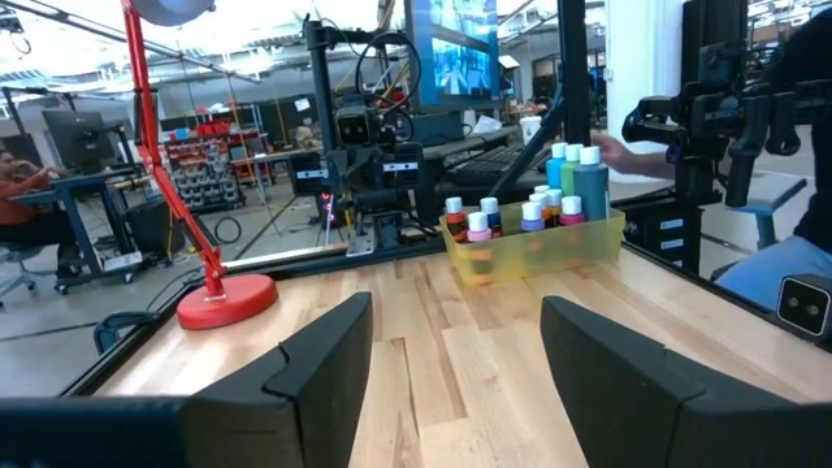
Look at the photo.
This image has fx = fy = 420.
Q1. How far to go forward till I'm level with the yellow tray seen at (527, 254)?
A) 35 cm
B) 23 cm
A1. A

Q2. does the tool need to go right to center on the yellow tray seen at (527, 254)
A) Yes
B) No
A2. A

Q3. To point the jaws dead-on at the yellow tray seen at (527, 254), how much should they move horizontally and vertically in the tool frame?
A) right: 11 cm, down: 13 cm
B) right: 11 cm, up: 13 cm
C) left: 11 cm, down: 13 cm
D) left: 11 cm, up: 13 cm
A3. A

